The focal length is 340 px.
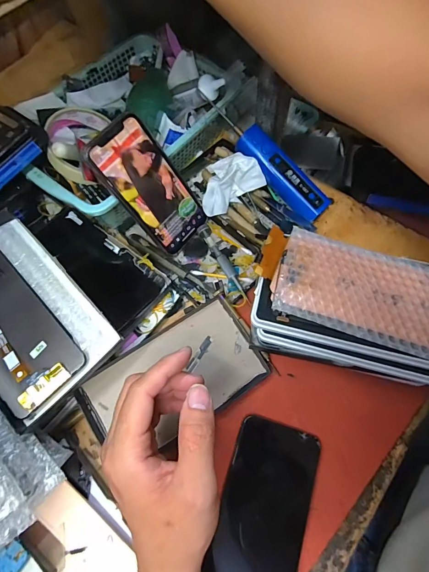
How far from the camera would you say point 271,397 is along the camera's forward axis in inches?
13.33

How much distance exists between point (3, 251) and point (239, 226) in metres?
0.256

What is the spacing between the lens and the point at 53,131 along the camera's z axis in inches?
15.54

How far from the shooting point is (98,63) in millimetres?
450

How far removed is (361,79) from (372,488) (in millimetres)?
334

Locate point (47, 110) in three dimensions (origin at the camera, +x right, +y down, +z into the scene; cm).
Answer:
(-20.4, -21.5, 41.4)

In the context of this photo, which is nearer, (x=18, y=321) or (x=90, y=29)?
(x=18, y=321)

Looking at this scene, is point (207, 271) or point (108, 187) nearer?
point (108, 187)

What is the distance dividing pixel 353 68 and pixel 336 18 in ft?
0.100

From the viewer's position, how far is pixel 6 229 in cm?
34.5

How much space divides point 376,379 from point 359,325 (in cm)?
9.3

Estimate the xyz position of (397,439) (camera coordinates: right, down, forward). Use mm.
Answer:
(173, 145, 320)

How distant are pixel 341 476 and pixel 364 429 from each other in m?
0.050

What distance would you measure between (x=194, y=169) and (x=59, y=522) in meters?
0.416

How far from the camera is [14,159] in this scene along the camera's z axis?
1.133 ft

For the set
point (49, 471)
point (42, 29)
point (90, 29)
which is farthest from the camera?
point (90, 29)

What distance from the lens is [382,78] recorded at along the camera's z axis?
0.709ft

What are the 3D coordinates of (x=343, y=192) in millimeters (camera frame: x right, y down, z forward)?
(168, -121, 440)

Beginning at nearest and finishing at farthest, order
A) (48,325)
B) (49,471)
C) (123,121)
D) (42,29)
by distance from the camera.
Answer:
(49,471), (48,325), (123,121), (42,29)

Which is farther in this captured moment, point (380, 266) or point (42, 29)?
point (42, 29)

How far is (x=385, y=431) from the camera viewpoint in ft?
1.061

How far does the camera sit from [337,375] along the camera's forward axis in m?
0.346

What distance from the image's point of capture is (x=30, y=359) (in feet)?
0.942
